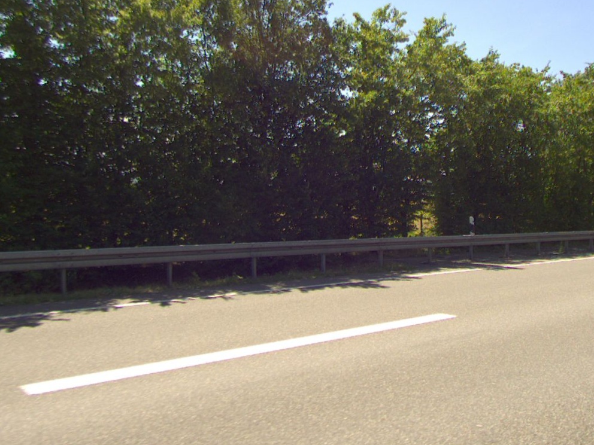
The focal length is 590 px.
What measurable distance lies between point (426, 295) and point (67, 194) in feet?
25.8

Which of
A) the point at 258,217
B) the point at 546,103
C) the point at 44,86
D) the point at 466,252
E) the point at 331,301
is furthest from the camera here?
the point at 546,103

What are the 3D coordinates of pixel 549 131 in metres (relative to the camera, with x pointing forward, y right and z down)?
(24.61, 10.57, -3.68)

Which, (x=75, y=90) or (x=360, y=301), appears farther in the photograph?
(x=75, y=90)

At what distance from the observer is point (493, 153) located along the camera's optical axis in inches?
878

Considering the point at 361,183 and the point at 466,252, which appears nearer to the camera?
the point at 361,183

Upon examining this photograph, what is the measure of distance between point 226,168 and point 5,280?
5529 millimetres

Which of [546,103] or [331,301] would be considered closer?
[331,301]

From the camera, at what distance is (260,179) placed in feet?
48.4

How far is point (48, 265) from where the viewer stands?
33.3 ft

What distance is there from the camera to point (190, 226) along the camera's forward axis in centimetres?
1388

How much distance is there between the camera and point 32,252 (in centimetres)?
997

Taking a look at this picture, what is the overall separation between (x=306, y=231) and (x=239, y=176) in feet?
8.46

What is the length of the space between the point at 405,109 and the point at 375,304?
1054cm

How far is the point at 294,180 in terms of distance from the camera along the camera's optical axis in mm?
15603

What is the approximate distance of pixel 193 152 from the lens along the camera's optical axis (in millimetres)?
15890

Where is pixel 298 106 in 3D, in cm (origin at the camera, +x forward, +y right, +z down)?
(1485, 5, -280)

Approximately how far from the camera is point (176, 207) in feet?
50.2

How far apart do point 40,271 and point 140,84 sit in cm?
472

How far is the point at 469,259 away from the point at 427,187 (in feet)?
11.5

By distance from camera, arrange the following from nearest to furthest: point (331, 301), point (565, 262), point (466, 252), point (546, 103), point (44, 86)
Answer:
point (331, 301) → point (44, 86) → point (565, 262) → point (466, 252) → point (546, 103)

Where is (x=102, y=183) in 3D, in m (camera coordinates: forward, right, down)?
(12.76, -4.16, -0.80)

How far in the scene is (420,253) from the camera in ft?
62.5
